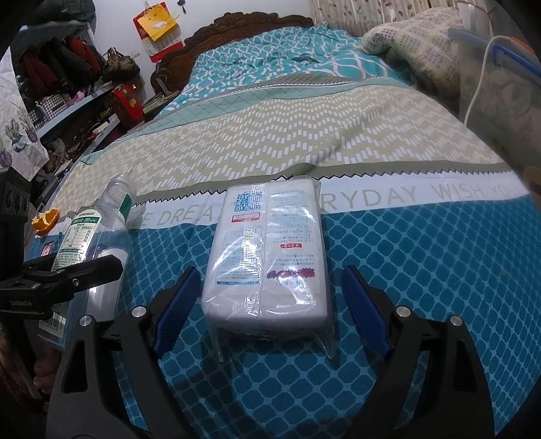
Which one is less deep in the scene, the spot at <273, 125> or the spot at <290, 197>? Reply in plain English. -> Closer: the spot at <290, 197>
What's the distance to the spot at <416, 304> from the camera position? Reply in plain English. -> Estimated at 9.2 centimetres.
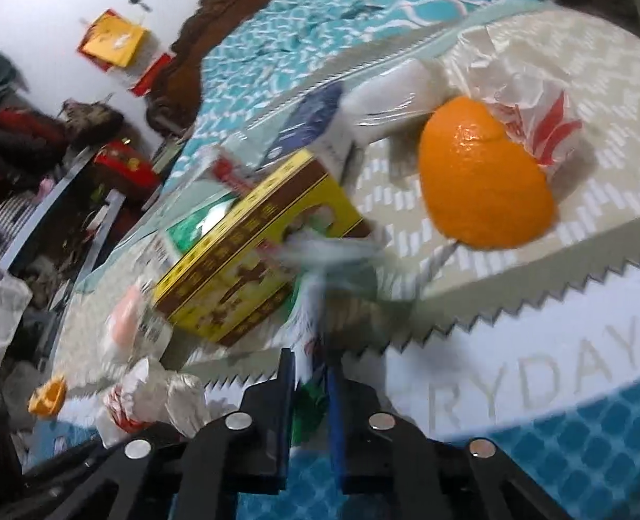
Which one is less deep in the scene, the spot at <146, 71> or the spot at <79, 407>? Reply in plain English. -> Closer: the spot at <79, 407>
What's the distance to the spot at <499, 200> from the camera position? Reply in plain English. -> Estimated at 11.6 centimetres.
